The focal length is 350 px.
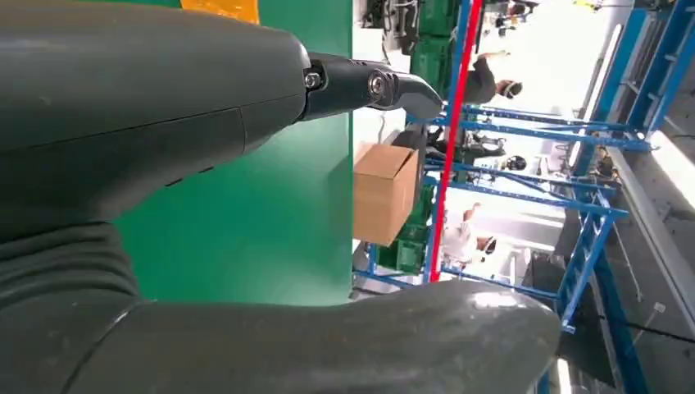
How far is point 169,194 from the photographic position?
340 mm
